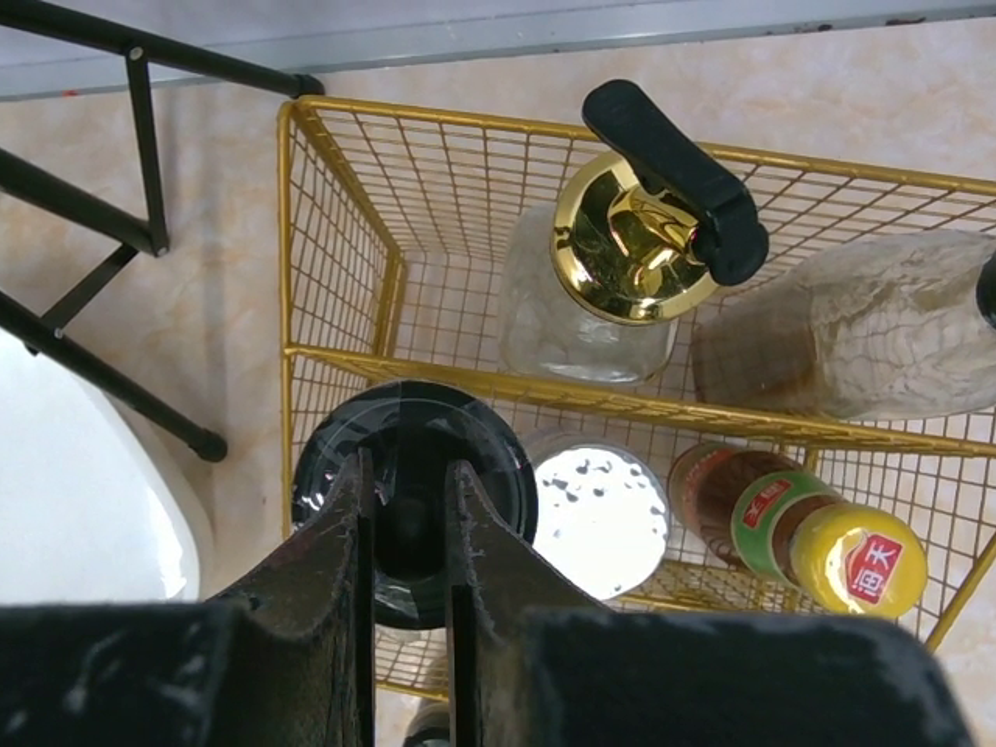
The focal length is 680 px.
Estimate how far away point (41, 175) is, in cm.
32.3
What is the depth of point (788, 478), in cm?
24.3
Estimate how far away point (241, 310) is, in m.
0.45
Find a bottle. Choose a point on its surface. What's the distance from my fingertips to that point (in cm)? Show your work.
Where the fingertips would meet: at (418, 471), depth ≈ 14.9 cm
Bottle: at (904, 326), depth ≈ 16.8 cm
Ahead = object depth − fingertip depth = 16.8 − 14.9 = 1.9 cm
Right of the fingertips ≈ 12.2 cm
Down from the fingertips ≈ -3.4 cm
Distance = √(ahead² + right² + down²) = √(1.9² + 12.2² + (-3.4)²) = 12.8 cm
